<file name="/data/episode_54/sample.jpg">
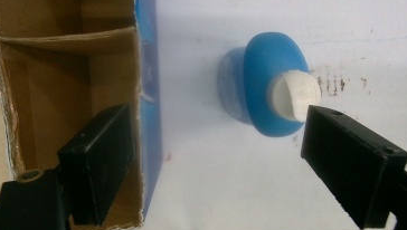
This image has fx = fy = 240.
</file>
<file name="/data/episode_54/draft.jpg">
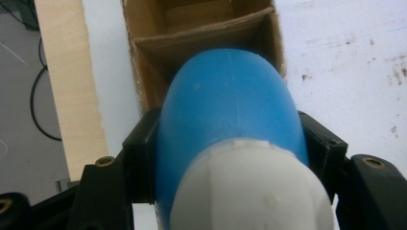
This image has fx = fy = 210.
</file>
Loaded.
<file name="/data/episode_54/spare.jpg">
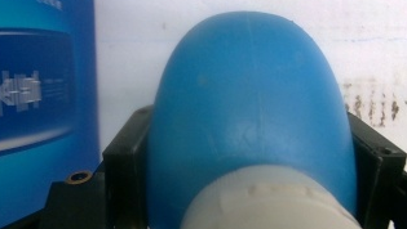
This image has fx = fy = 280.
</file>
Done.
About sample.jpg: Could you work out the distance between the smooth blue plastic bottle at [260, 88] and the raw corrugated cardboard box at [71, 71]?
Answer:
8.3 inches
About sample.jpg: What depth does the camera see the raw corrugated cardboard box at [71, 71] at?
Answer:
10.4 inches
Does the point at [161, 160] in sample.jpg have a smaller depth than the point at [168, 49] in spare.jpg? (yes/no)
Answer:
no
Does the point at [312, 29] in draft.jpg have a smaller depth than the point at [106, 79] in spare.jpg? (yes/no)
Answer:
no
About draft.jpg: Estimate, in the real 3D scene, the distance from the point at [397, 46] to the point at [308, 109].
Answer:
5.8 inches
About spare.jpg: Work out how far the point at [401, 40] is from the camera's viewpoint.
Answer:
9.4 inches
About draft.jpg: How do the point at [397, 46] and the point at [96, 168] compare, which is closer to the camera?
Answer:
the point at [96, 168]
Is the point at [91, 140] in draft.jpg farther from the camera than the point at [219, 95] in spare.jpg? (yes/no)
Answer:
yes
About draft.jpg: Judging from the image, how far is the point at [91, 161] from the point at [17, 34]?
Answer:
39.5 inches
